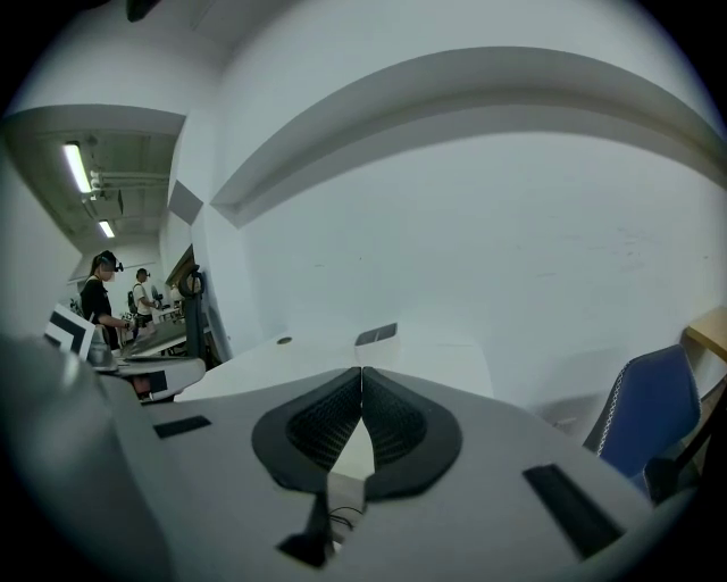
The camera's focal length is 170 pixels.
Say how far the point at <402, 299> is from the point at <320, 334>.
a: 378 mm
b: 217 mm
a
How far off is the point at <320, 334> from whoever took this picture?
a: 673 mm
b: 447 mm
a
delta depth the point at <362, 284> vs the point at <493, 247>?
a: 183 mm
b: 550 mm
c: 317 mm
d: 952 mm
a
